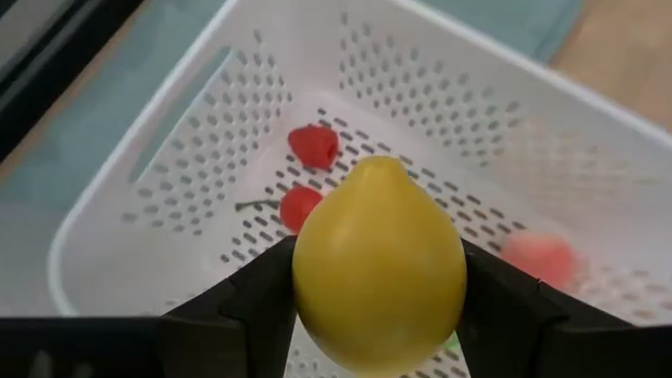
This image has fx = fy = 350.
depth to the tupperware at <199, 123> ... 14 centimeters
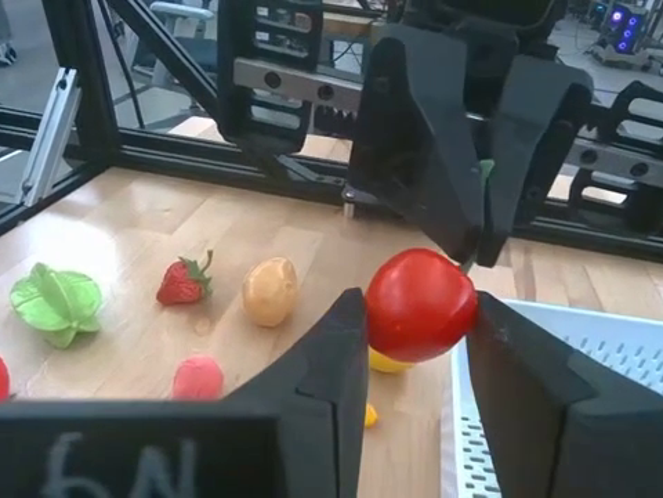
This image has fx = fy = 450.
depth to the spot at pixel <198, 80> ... 47 centimeters
